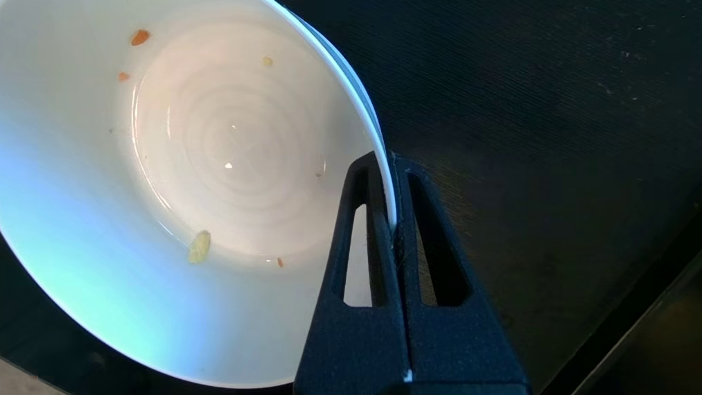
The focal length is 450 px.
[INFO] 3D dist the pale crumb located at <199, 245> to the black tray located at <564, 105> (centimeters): 14.7
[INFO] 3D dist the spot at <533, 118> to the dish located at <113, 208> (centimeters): 15.7
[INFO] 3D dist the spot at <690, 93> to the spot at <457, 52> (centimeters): 8.0
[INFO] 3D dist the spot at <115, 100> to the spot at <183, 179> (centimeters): 3.7
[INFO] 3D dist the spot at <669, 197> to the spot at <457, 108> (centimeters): 8.5
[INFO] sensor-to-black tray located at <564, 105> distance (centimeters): 15.8
